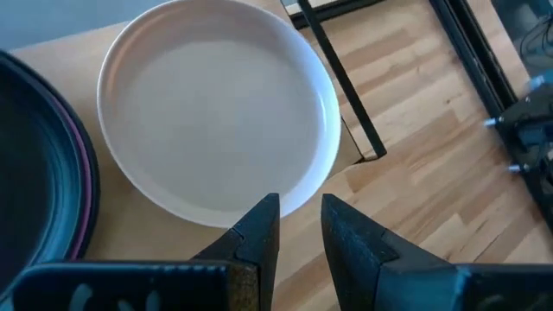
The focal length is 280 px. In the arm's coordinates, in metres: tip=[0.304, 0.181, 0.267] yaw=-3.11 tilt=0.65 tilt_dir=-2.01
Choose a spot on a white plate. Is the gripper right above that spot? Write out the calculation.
White plate: pixel (218, 102)
Spot straight below the gripper: (240, 215)
Error right in the image ≈ -0.023 m
Error up in the image ≈ 0.095 m
Image right, in the arm's axes = (cos(yaw), sin(yaw)) = (cos(-3.11), sin(-3.11)) = (-1.000, -0.032)
Image up, in the arm's axes = (-sin(yaw), cos(yaw)) = (0.032, -1.000)
Move = error right * image right + error up * image up = -0.023 * (-1.000, -0.032) + 0.095 * (0.032, -1.000) = (0.026, -0.094) m
New position = tip + move = (0.304, 0.181) + (0.026, -0.094) = (0.330, 0.087) m
Length of the move = sqrt(0.026^2 + (-0.094)^2) = 0.098 m
Lined up (within 0.02 m)? 0.098 >= 0.02, so no
